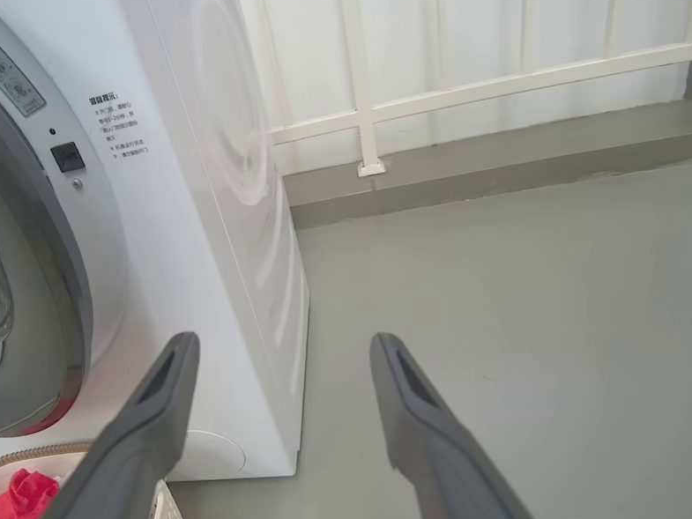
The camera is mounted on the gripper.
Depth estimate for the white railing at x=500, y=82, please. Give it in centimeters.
122.7 centimeters
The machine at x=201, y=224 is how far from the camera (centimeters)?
35.5 centimeters
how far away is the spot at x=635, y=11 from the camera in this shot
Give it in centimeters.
120.6 centimeters
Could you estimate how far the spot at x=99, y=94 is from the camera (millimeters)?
299 millimeters
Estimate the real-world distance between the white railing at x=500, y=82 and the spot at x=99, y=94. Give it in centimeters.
112.8 centimeters
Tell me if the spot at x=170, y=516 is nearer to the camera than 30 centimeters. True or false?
false
